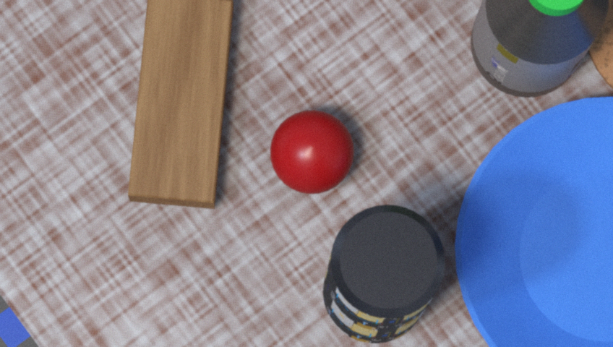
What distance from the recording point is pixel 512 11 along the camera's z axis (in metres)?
1.216

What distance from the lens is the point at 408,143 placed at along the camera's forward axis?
1320 mm

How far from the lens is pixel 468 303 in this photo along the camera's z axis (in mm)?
1284

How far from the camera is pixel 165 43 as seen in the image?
1302mm

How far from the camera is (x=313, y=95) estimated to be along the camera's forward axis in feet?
4.341

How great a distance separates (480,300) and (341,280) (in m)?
0.135

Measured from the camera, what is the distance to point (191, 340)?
4.270 feet

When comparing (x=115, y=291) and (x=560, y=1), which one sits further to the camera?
(x=115, y=291)

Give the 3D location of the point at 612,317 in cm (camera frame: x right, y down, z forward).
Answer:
(15.7, 7.4, 130.4)

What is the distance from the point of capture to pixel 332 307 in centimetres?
125.3

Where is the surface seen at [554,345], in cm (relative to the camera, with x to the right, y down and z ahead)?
(12.6, 8.8, 129.6)

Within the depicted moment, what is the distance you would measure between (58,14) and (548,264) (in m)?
0.285

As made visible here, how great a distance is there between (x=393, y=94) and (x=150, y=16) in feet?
0.435

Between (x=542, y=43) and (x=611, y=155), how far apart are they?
0.386 ft

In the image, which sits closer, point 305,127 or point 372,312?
point 372,312

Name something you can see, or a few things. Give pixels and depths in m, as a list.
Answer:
- block (181, 103): 1.297 m

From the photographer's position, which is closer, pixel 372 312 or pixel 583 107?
pixel 372 312

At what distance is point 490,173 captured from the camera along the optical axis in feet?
4.256
